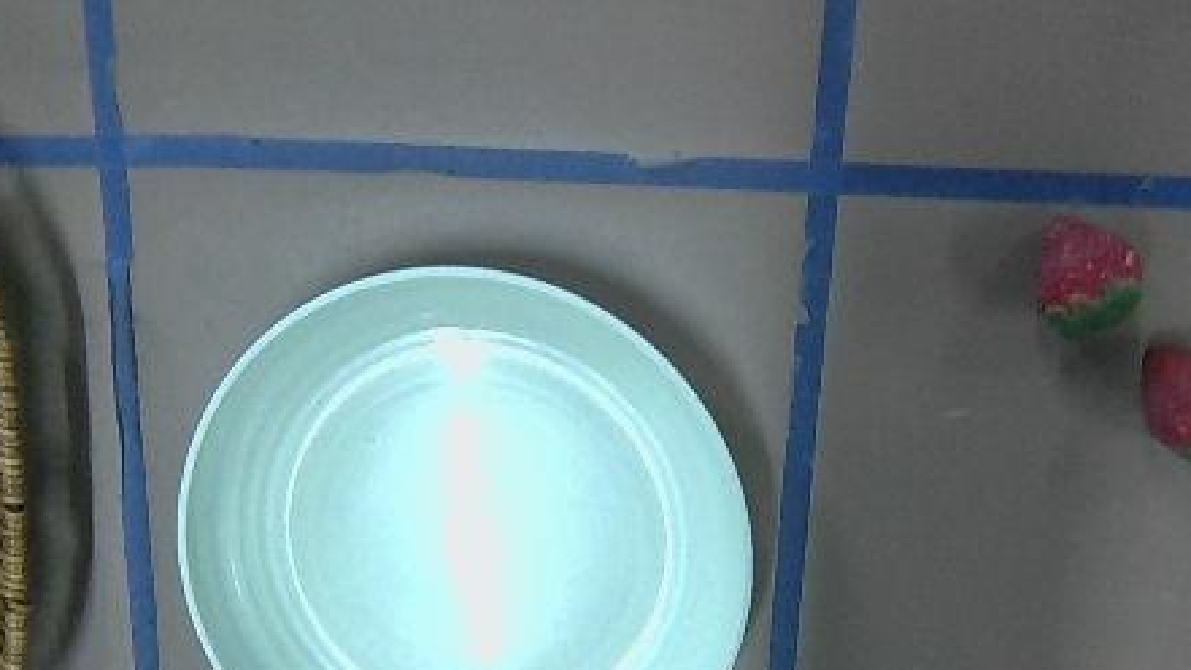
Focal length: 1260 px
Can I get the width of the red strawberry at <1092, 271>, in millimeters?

My estimate is 29 mm.

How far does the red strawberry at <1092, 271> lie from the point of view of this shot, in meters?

Looks like 0.377 m.

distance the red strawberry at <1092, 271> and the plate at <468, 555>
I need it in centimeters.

22.3 cm

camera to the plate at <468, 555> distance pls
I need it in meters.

About 0.443 m from the camera.

